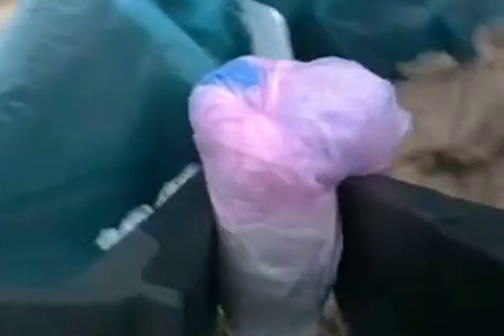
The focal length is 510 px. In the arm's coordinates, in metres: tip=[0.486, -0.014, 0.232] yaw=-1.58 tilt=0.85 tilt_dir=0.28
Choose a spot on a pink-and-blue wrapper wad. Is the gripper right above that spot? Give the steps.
Pink-and-blue wrapper wad: at (295, 122)
Spot straight below the gripper: (267, 180)
Offset right in the image ≈ 0.011 m
Offset up in the image ≈ 0.001 m
Image right, in the arm's axes = (cos(yaw), sin(yaw)) = (cos(-1.58), sin(-1.58)) = (-0.009, -1.000)
Image up, in the arm's axes = (-sin(yaw), cos(yaw)) = (1.000, -0.009)
Move = offset right × image right + offset up × image up = 0.011 × (-0.009, -1.000) + 0.001 × (1.000, -0.009) = (0.001, -0.011) m
New position = tip + move = (0.486, -0.014) + (0.001, -0.011) = (0.487, -0.025) m
Distance to move = √(0.001² + (-0.011)²) = 0.011 m
Lined up (within 0.02 m)? 0.011 < 0.02, so yes
